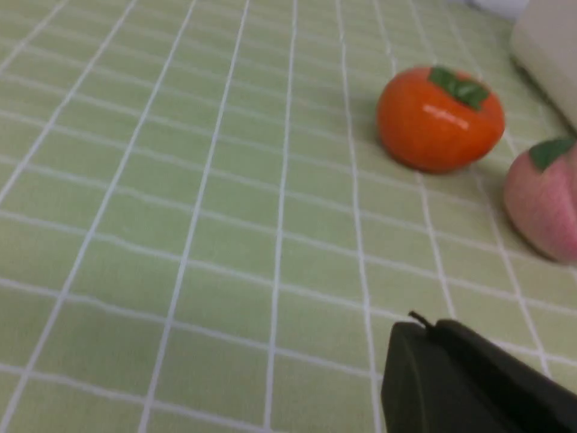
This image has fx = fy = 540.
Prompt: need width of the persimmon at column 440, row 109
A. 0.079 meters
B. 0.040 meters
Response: A. 0.079 meters

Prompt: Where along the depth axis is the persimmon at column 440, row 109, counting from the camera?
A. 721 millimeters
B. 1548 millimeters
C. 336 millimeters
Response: C. 336 millimeters

